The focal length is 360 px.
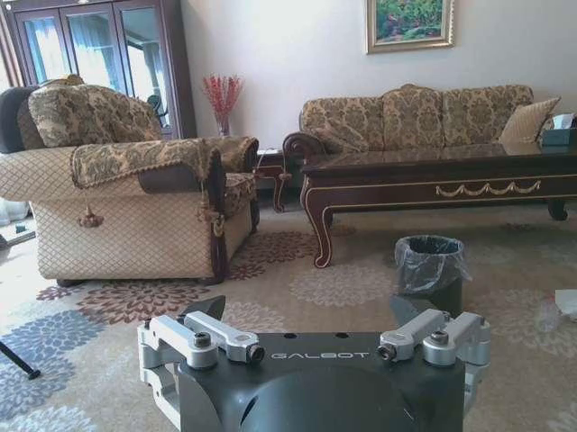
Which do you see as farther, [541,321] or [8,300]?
[8,300]

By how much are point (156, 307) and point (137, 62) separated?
2.742 meters

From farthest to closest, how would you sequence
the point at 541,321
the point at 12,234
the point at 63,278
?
1. the point at 12,234
2. the point at 63,278
3. the point at 541,321

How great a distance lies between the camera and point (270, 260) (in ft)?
6.395

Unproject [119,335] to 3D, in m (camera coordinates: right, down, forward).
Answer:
(-0.619, 0.415, 1.280)

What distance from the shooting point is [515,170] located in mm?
1573

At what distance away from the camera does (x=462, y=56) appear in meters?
3.323

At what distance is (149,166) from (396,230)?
5.181ft

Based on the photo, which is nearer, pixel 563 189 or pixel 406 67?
pixel 563 189

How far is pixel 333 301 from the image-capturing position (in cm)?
143.0

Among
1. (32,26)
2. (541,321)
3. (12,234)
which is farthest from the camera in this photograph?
(32,26)

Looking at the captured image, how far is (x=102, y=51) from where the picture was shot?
3.306 metres

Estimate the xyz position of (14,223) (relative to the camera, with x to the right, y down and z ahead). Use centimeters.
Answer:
(-261.7, 2.5, 334.6)

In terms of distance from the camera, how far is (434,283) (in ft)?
3.765

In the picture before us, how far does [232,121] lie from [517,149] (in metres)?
2.701

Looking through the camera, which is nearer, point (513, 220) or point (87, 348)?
point (87, 348)

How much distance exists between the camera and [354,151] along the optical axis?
285.4 centimetres

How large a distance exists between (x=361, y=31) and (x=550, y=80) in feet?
5.972

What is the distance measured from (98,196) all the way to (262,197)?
7.406ft

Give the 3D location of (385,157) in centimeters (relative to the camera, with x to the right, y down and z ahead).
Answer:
(50.9, -34.2, 189.5)

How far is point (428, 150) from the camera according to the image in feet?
6.799

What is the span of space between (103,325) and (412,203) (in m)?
1.399

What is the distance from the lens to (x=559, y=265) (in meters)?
1.601
